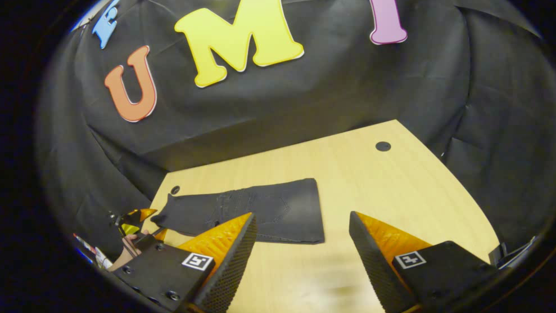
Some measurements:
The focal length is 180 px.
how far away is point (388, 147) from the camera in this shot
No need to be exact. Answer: 55 centimeters
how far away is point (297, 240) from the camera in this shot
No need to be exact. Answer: 41 centimeters
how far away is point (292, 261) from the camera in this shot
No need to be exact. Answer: 37 centimeters
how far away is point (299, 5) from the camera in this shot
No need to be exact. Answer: 34 centimeters
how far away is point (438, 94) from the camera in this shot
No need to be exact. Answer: 50 centimeters
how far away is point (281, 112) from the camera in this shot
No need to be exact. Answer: 60 centimeters
